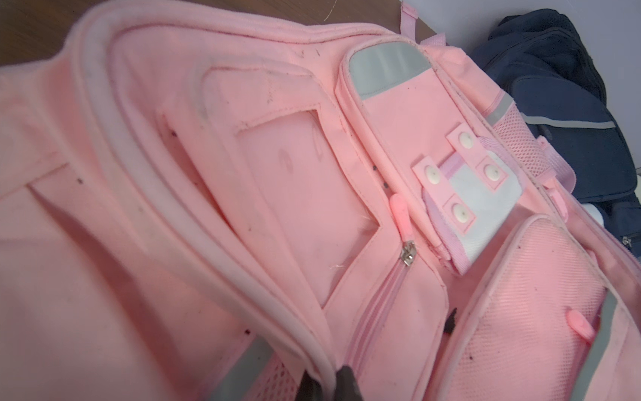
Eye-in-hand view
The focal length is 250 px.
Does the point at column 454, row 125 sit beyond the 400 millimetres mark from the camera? no
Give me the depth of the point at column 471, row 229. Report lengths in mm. 176 millimetres
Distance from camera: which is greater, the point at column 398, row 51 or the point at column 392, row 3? the point at column 392, row 3
